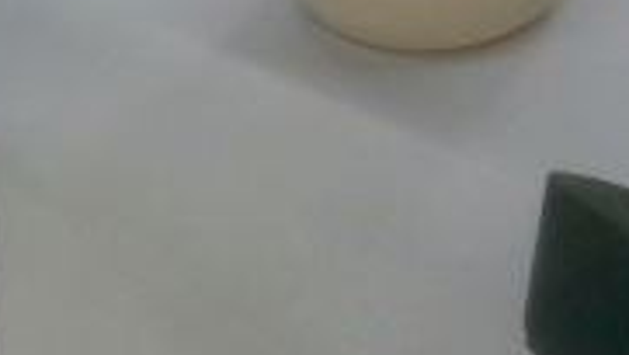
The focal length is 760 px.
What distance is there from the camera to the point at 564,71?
27.1 cm

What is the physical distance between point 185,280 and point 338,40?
0.118 meters

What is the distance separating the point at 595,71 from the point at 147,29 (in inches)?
6.44

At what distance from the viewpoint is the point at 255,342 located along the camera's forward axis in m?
0.202

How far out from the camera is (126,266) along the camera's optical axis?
0.220m

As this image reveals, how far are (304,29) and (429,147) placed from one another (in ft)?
0.249

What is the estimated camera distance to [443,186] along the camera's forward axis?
0.778ft

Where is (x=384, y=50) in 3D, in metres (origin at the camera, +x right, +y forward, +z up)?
(0.024, 0.283, 0.046)

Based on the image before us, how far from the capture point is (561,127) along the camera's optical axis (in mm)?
253

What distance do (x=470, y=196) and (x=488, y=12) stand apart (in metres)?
0.068

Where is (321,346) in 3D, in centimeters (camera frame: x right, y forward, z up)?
(0.1, 20.1, -4.4)

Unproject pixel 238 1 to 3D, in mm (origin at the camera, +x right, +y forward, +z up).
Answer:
(-32, 308, 72)

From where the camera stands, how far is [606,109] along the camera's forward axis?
10.11 inches

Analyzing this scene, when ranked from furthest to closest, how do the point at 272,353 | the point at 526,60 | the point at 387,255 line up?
the point at 526,60 → the point at 387,255 → the point at 272,353

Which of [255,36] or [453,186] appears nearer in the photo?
[453,186]

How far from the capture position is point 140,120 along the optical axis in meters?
0.262

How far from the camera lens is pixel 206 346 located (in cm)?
20.2

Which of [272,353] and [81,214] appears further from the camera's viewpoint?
[81,214]

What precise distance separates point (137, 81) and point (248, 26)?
0.166 feet

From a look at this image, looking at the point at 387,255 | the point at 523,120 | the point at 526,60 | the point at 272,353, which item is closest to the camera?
the point at 272,353

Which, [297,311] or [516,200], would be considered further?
[516,200]

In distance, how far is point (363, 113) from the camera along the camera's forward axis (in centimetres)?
26.1

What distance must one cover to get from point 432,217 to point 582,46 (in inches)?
3.73
